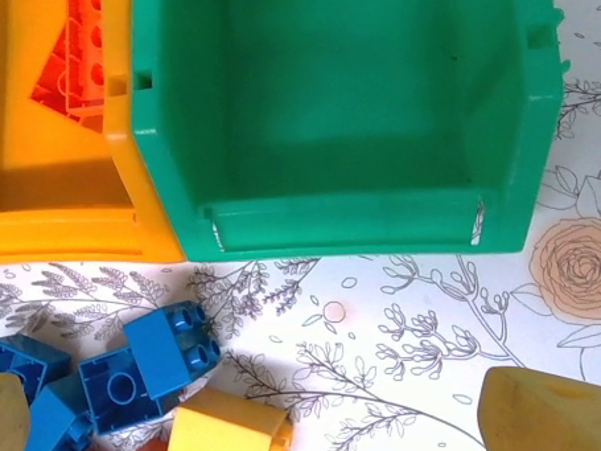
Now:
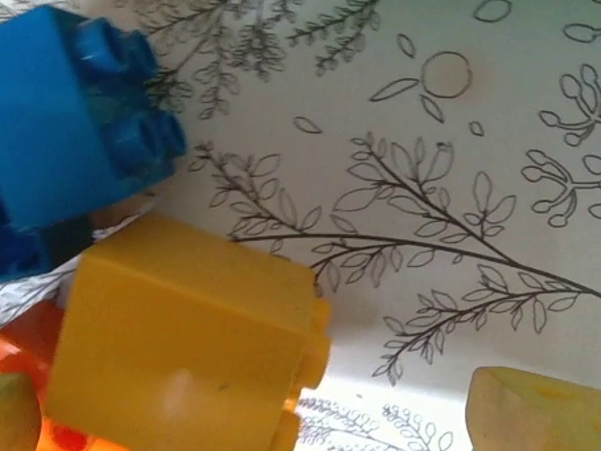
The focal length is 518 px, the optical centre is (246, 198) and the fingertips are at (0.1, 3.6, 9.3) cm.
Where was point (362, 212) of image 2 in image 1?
[306, 379]
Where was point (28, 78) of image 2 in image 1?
[155, 335]
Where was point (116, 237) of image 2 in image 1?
[190, 399]
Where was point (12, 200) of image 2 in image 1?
[148, 384]
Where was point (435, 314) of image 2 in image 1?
[349, 431]
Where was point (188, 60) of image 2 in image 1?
[219, 312]
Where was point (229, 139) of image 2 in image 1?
[240, 347]
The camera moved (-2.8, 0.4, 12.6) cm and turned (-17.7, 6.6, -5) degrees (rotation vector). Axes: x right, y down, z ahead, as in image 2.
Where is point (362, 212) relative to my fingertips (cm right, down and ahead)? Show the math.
In image 1: (306, 379)
Lens distortion: small
Without the rotation = (306, 379) rotated by (17.7, -6.6, 5) degrees = (236, 213)
Disparity in x = 236 − 362 = -126 px
Pixels from centre = 236 − 246 = -10 px
Depth = (focal length × move right − pixels from centre × move ahead) / disparity = (518 × (-2.8) − (-10) × 12.6) / (-126) = (-1450.4 − (-126)) / (-126) = -1324.4 / (-126) = 10.5 cm
Right of the camera = (x − centre x) × depth / focal length = (362 − 246) × 10.5 / 518 = 2.4 cm
Down from the camera = (y − centre y) × depth / focal length = (212 − 198) × 10.5 / 518 = 0.3 cm
Offset = (right, down, depth) − fingertips = (2.4, 0.3, 10.5) − (0.1, 3.6, 9.3) = (2.3, -3.3, 1.2) cm
Between the fingers? no
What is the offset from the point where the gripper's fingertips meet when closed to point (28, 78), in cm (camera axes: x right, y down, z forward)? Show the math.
In image 1: (155, 335)
Lens distortion: small
Without the rotation = (155, 335) rotated by (17.7, -6.6, 5) degrees = (91, 162)
Disparity in y = 162 − 78 = 84 px
Pixels from centre = 162 − 198 = -36 px
Depth = (focal length × move down − pixels from centre × move ahead) / disparity = (518 × 0.4 − (-36) × 12.6) / 84 = (207.2 − (-453.6)) / 84 = 660.8 / 84 = 7.9 cm
Right of the camera = (x − centre x) × depth / focal length = (28 − 246) × 7.9 / 518 = -3.3 cm
Down from the camera = (y − centre y) × depth / focal length = (78 − 198) × 7.9 / 518 = -1.8 cm
Offset = (right, down, depth) − fingertips = (-3.3, -1.8, 7.9) − (0.1, 3.6, 9.3) = (-3.4, -5.4, -1.4) cm
Between the fingers? no
